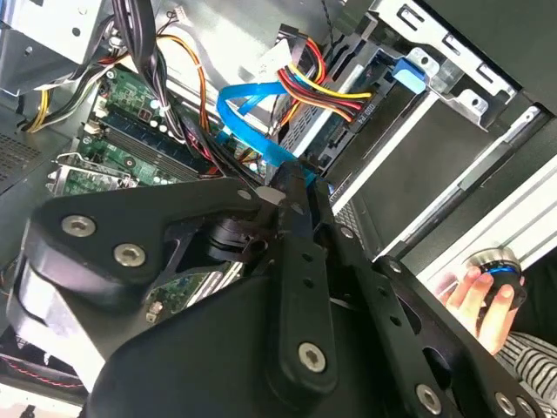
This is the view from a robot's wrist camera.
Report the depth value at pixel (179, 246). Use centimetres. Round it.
~10 cm
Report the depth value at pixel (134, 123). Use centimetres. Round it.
~31 cm
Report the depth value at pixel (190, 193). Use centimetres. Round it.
~10 cm
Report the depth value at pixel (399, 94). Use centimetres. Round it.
~18 cm
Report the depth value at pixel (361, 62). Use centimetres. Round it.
~18 cm
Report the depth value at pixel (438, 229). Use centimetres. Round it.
~20 cm
